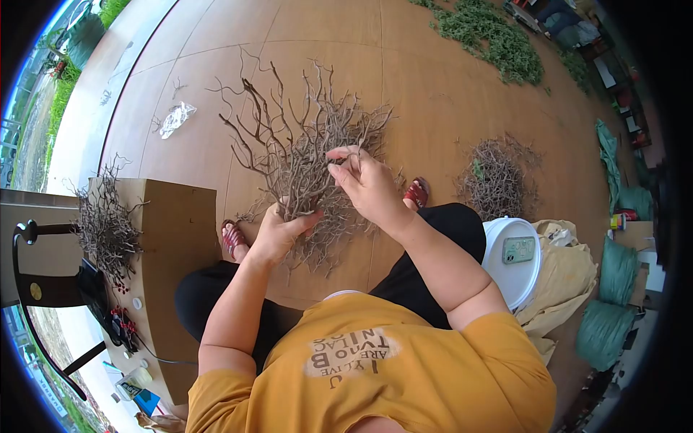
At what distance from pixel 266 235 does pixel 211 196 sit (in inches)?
13.83

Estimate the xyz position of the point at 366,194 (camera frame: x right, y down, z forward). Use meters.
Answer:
(0.046, -0.027, 0.287)

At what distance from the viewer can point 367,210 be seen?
29.3 cm

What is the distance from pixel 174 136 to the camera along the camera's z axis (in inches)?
31.68

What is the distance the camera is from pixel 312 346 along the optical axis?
0.266 metres

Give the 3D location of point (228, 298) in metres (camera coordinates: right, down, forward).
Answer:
(-0.171, 0.138, 0.320)

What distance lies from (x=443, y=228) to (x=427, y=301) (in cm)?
14.5

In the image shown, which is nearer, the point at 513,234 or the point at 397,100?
the point at 513,234

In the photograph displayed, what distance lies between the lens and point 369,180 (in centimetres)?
28.4

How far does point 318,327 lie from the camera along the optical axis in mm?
357

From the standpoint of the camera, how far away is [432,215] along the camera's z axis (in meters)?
0.417

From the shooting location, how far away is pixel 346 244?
81.1 centimetres

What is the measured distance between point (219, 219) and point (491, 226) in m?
0.974

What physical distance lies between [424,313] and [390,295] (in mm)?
83

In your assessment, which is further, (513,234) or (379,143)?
(379,143)

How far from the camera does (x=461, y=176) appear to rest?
2.697ft

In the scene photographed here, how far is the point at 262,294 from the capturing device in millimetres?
352

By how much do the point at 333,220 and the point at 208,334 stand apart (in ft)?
1.890

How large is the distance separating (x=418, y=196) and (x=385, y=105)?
40.1cm

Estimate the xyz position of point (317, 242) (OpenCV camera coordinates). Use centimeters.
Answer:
(-5.3, 10.0, 81.5)
